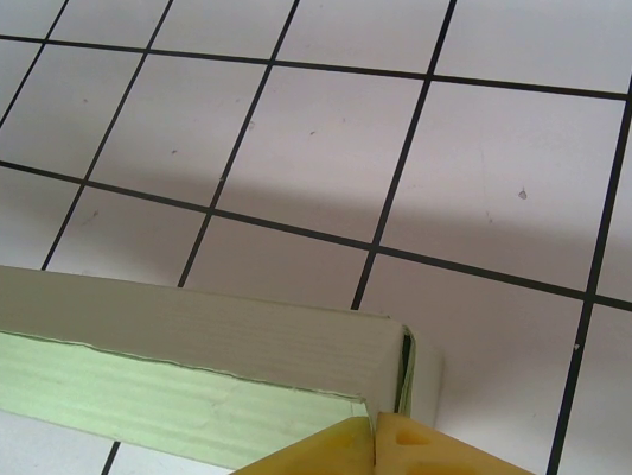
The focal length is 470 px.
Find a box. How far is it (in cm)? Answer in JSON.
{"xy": [206, 378], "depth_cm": 10.1}
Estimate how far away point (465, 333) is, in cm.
20.9
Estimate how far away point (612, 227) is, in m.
0.205
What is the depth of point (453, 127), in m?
0.240
